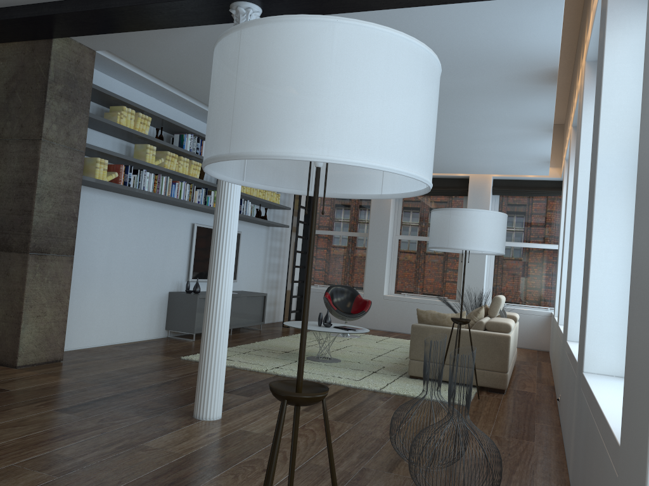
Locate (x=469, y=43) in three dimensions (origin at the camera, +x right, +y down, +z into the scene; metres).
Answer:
(1.17, -1.61, 4.52)

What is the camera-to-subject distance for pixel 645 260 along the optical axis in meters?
1.37

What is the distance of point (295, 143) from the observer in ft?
4.57

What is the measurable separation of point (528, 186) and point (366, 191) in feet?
29.1

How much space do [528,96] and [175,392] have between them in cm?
437

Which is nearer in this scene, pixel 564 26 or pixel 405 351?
pixel 564 26

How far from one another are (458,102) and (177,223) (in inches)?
154

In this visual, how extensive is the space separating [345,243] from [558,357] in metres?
6.07

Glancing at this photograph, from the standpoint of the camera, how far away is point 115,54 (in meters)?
5.47

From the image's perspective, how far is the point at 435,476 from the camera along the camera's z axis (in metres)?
2.98

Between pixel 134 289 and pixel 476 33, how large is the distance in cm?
478

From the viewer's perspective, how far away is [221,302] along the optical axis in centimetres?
384

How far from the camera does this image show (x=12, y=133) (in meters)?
5.06

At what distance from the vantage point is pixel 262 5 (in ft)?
12.9

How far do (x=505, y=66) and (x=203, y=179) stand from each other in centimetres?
457

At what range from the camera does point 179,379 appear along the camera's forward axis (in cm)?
499

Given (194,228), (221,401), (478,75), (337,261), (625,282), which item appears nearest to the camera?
(625,282)

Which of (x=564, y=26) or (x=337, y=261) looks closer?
(x=564, y=26)

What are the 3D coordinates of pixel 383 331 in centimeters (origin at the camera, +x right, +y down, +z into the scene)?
(111, 166, 1051)

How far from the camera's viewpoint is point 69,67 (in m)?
5.16

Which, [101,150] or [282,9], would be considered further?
[101,150]

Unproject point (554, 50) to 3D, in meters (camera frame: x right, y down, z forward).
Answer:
(1.85, -1.55, 4.52)

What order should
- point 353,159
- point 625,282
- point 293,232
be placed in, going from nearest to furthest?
1. point 353,159
2. point 625,282
3. point 293,232
